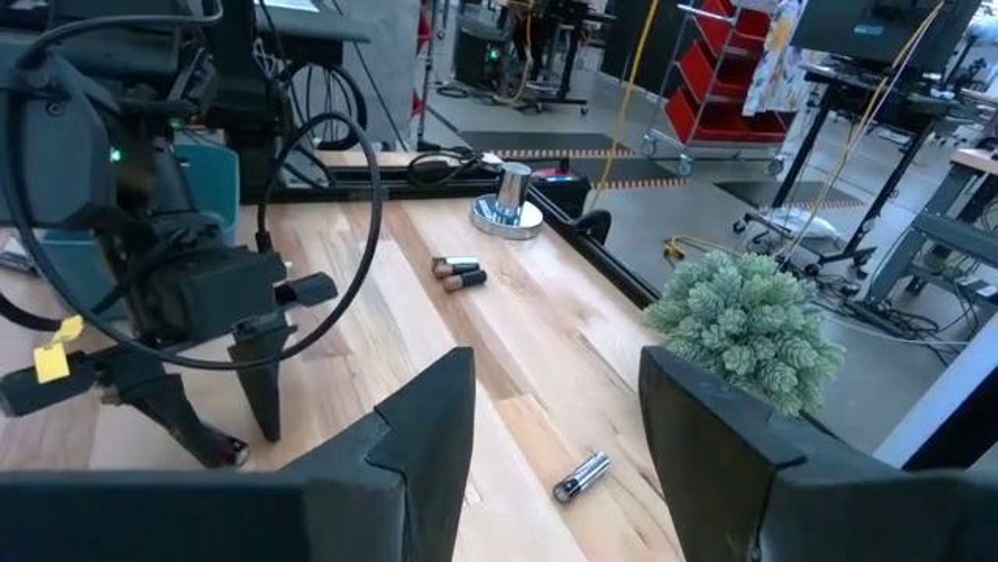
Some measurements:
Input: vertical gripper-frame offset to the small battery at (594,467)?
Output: Down by 7.6 in.
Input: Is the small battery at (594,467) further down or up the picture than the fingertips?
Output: Down.
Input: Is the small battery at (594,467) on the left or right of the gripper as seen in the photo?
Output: Right.
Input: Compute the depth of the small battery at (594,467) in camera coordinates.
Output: About 14.2 in.
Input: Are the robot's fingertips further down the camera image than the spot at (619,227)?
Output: Yes.
